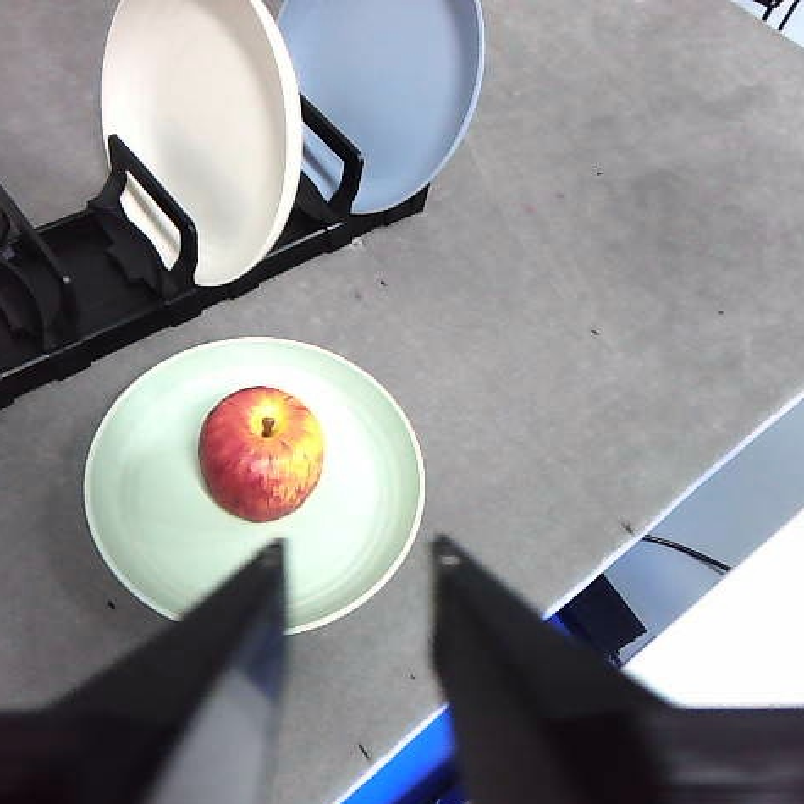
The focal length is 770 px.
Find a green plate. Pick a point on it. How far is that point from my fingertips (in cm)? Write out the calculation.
Where the fingertips would meet: at (359, 562), depth ≈ 13.3 cm
Green plate: at (161, 532), depth ≈ 44.9 cm
Forward = object depth - fingertip depth = 44.9 - 13.3 = 31.6 cm
Right of the fingertips ≈ -11.5 cm
Down from the fingertips ≈ 4.6 cm
Distance = √(forward² + right² + down²) = √(31.6² + (-11.5)² + 4.6²) = 33.9 cm
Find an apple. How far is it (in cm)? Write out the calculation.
Pixel: (263, 440)
Edge pixels: (260, 386), (260, 520)
Span in pixels = 520 - 386 = 134 px
Physical span ≈ 7.6 cm
Distance from the camera = focal length × physical span / span in pixels = 770 × 7.6 / 134 = 43.7 cm
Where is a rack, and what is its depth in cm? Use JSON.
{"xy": [73, 317], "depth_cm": 47.8}
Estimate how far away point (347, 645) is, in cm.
43.1
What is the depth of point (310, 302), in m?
0.563
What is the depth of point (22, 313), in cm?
50.6
